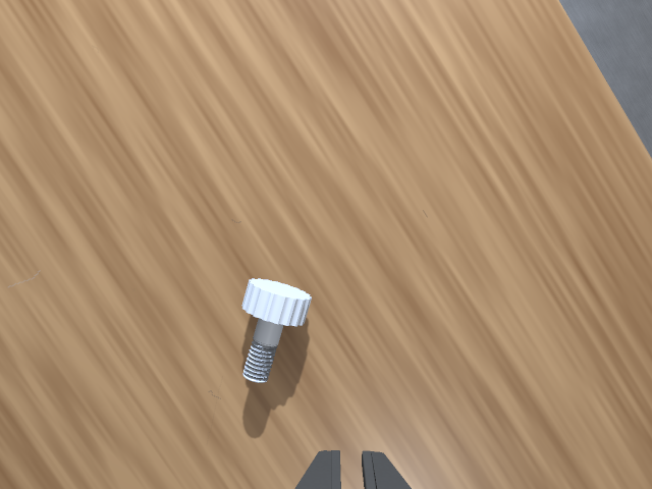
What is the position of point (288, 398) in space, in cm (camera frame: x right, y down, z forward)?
(-1.5, 6.2, 21.4)

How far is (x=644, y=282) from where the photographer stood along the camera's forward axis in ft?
0.678

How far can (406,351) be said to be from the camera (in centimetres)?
21.1

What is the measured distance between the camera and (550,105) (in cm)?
20.1

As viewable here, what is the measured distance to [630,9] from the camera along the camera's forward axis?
37.50 inches

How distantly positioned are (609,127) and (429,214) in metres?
0.075

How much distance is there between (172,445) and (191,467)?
1.2 cm

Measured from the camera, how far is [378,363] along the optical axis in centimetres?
21.2

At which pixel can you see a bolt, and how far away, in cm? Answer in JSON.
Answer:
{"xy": [272, 315], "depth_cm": 18.7}

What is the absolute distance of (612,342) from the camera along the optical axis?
209 mm

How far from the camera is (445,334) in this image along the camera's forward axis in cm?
21.0

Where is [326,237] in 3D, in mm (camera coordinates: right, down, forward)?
(0, -3, 207)

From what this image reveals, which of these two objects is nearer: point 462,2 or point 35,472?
point 462,2

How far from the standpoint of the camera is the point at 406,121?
0.203 m

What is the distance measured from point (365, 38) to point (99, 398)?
17.6 centimetres
